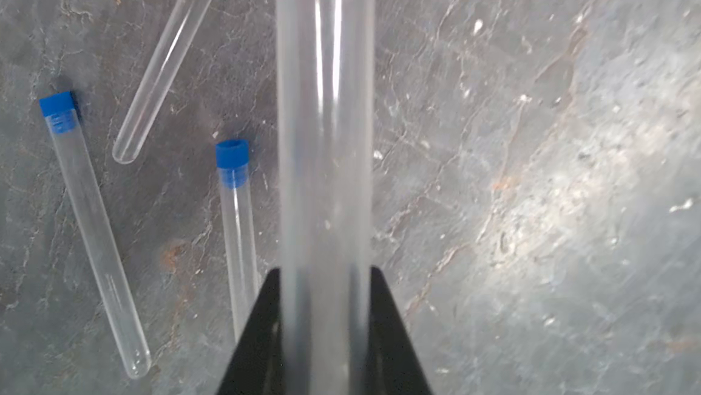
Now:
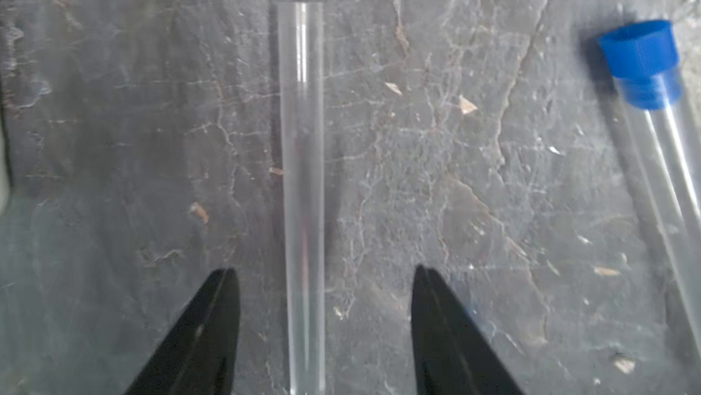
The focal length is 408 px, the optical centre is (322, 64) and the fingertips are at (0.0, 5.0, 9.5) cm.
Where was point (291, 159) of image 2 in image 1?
out of view
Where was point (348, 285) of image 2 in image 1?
[186, 94]
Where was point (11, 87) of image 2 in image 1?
out of view
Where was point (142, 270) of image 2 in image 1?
[58, 14]
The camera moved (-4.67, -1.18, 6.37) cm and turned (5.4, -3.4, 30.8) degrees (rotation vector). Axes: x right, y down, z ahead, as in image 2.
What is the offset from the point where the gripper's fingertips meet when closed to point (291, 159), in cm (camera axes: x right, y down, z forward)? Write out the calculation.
Match in image 1: out of view, so can't triangulate
Depth by eye ≈ 15.2 cm
Right of the camera ≈ -1.1 cm
Down from the camera ≈ 3.3 cm
Offset = (right, down, depth) − fingertips = (-1.1, 3.3, 15.2) − (0.0, 5.0, 9.5) = (-1.1, -1.7, 5.7) cm
Between the fingers? no
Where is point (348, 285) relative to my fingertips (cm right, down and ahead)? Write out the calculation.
Match in image 1: (186, 94)
Lens distortion: small, but non-square pixels can throw off triangulation
Depth by eye ≈ 15.3 cm
Right of the camera ≈ 1.0 cm
Down from the camera ≈ 7.8 cm
Offset = (right, down, depth) − fingertips = (1.0, 7.8, 15.3) − (0.0, 5.0, 9.5) = (1.0, 2.8, 5.8) cm
Between the fingers? no
